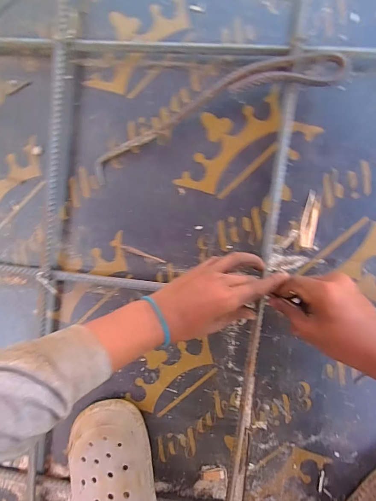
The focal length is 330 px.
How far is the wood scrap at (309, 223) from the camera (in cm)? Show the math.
Edges: (314, 191), (304, 249)
Physical size ~ 7.6 cm
Apparent size = sqrt((314 - 304)**2 + (249 - 191)**2) = 59 px
Depth = focal length * physical size / apparent size = 330 * 7.6 / 59 = 42.5 cm
